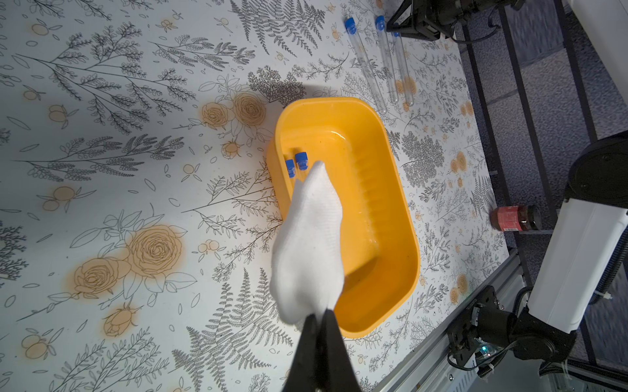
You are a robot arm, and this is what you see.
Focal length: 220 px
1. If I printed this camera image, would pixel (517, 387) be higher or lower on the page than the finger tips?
lower
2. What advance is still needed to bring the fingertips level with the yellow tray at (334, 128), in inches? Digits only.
10.6
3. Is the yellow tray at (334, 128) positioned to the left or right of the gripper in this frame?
right
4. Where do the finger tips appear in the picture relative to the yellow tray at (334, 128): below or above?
below
